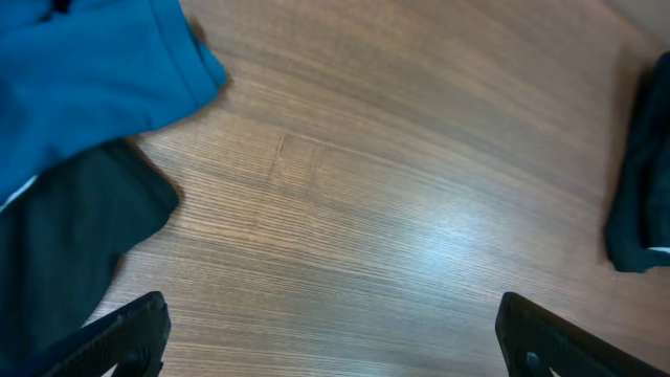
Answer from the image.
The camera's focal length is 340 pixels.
* **sideways alignment to the black cloth at (x=98, y=203) (millimeters; use signs: + is right):** -158
* **the black cloth at (x=98, y=203) ahead of fingertips along the gripper's pointing direction (millimeters):** 126
